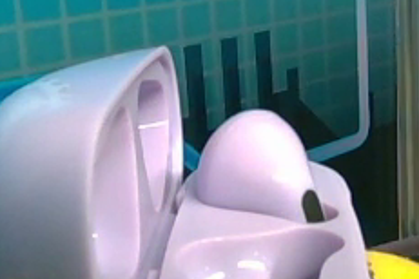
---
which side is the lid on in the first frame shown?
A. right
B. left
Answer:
B
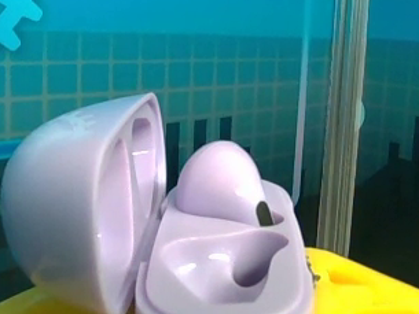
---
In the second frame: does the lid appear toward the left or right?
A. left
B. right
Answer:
A
